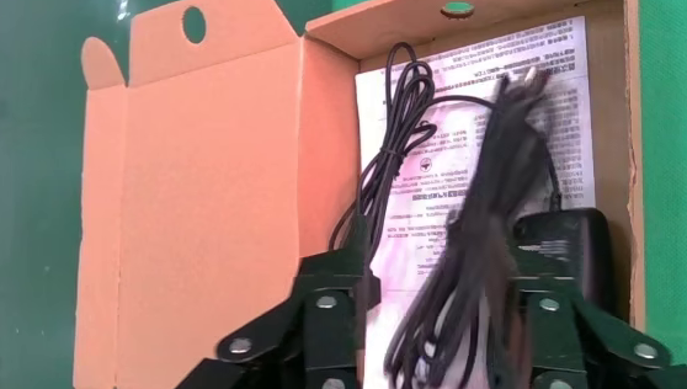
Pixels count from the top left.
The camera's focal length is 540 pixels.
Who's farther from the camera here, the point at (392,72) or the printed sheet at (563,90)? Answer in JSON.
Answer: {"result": "point at (392,72)"}
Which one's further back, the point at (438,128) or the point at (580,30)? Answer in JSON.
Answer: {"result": "point at (438,128)"}
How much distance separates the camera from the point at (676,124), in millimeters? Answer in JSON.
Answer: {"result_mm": 220}
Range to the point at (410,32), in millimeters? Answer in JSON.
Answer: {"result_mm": 285}
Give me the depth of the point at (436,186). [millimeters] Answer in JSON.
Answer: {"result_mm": 282}
